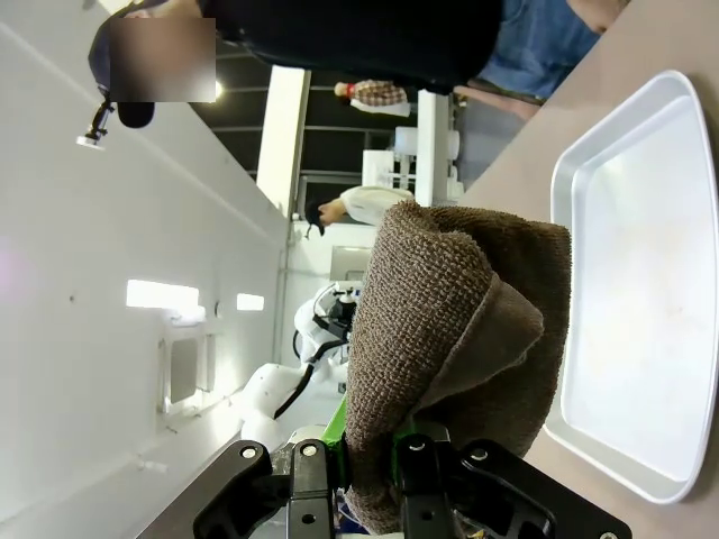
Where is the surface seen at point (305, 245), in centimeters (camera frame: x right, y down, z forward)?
(-84.4, -50.3, 632.5)

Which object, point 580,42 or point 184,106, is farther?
point 184,106

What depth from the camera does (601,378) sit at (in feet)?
1.266

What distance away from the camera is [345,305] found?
1138 mm

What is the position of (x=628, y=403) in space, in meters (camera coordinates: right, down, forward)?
(0.264, 0.123, 0.329)

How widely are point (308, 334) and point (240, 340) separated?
11.678ft

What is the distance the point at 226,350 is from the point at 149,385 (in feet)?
4.916

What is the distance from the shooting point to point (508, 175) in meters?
0.771

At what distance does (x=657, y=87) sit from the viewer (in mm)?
264

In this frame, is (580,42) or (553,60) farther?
(553,60)

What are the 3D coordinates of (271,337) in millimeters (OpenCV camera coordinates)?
(-1263, 854, 5768)

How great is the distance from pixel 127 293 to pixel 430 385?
8.621 feet

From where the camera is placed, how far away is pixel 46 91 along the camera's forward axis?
1.352 metres

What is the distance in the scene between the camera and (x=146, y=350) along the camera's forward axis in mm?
2518

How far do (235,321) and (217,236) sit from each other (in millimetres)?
1035

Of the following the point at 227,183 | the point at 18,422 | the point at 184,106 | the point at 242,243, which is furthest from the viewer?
the point at 242,243

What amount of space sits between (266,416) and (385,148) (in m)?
5.980

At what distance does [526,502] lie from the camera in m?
0.078

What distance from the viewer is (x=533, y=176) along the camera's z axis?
63.7 cm

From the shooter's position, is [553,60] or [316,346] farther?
[316,346]

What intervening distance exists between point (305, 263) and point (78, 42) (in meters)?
4.970

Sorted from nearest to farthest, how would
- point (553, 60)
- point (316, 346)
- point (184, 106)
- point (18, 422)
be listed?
point (553, 60)
point (316, 346)
point (18, 422)
point (184, 106)

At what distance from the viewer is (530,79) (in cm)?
64.9
